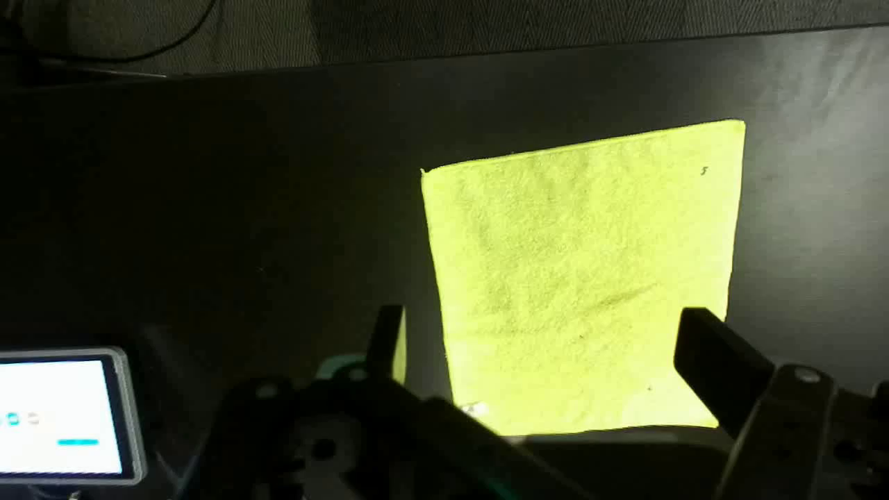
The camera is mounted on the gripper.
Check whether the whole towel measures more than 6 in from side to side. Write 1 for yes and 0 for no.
1
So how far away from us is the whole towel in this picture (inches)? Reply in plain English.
About 22.0 in from the camera.
